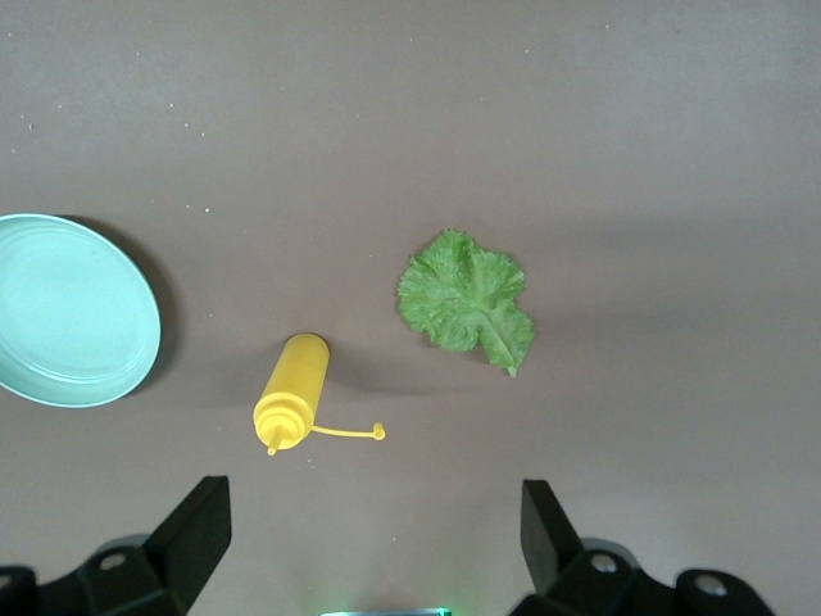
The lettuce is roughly 146 millimetres across.
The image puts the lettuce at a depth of 496 millimetres.
